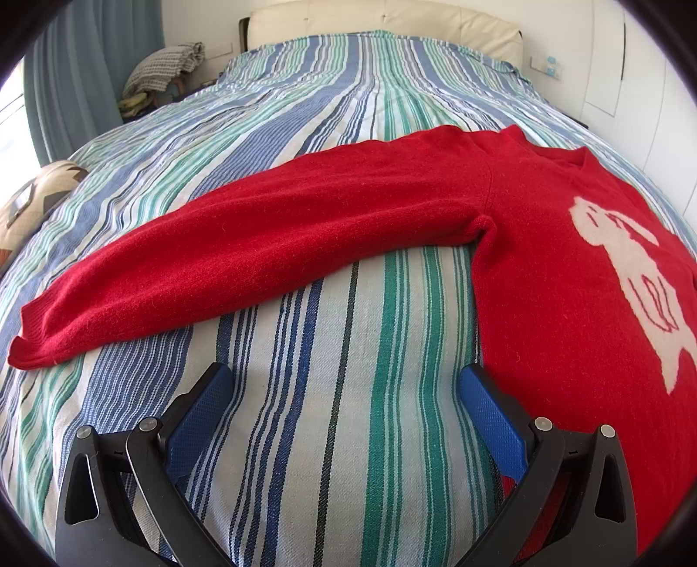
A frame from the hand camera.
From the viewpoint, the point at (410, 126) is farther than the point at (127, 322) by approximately 153 mm.
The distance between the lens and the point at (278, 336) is 97 mm.
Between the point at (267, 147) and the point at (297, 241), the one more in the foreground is the point at (297, 241).
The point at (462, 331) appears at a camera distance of 98 mm.
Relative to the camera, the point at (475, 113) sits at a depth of 321 mm.
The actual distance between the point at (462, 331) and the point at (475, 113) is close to 403 mm.
